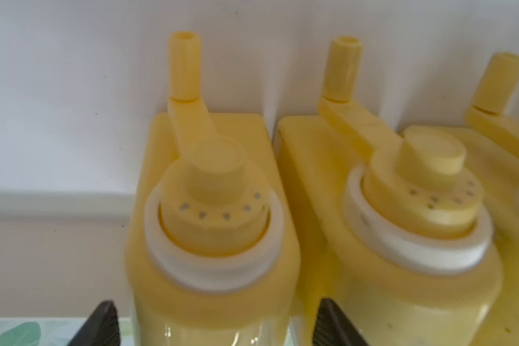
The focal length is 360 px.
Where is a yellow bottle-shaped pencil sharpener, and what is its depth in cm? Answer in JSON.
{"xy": [211, 253], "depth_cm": 8.1}
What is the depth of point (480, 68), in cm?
15.1
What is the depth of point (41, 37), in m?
0.136
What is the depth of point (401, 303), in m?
0.084
